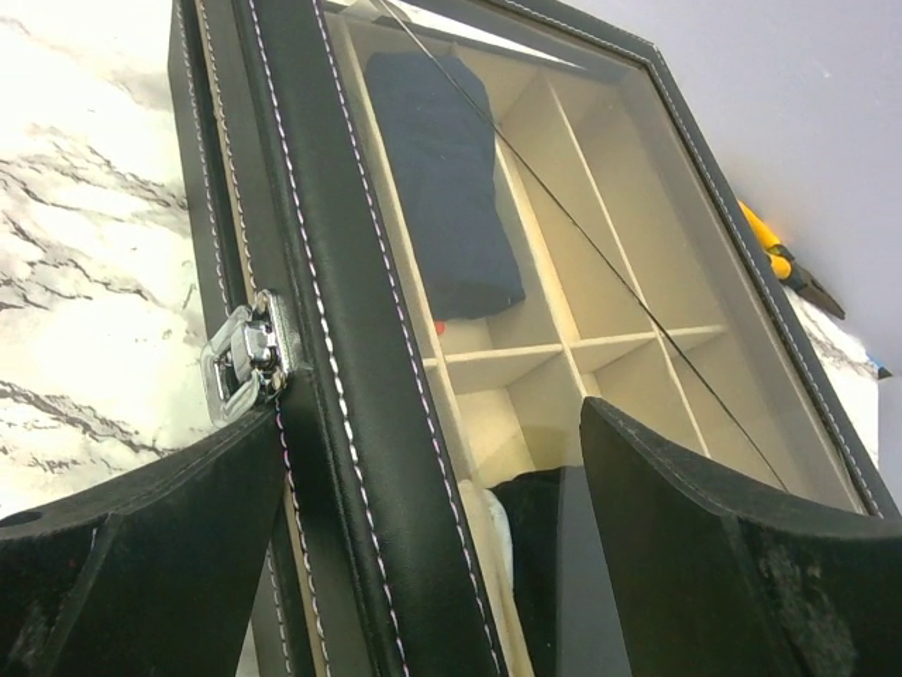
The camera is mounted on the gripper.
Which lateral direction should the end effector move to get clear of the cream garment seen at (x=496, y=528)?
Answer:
Left.
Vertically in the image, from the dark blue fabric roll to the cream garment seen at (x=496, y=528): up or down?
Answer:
Down.
